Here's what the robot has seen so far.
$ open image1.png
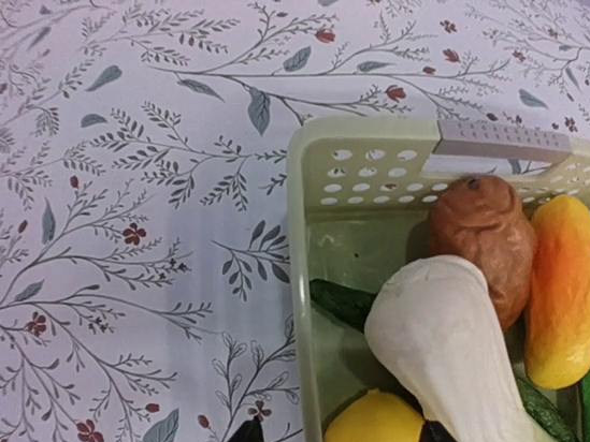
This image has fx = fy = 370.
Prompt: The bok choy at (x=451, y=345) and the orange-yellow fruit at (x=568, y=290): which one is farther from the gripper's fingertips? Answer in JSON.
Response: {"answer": "orange-yellow fruit"}

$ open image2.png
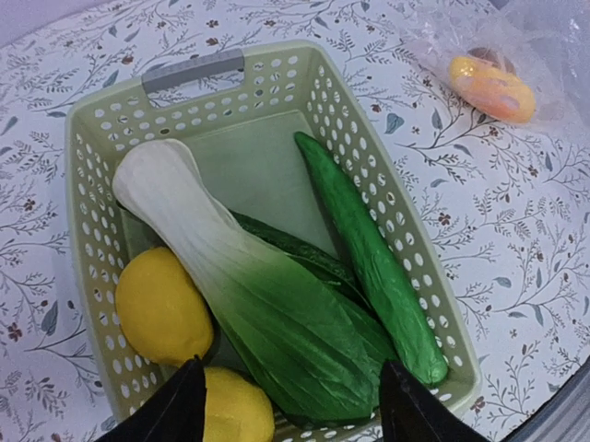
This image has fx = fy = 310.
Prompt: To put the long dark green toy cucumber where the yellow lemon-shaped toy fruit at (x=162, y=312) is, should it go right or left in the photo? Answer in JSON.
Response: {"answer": "left"}

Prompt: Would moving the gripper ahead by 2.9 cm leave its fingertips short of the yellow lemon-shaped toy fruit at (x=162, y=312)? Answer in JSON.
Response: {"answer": true}

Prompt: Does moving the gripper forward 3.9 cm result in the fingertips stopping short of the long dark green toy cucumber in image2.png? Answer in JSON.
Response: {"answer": true}

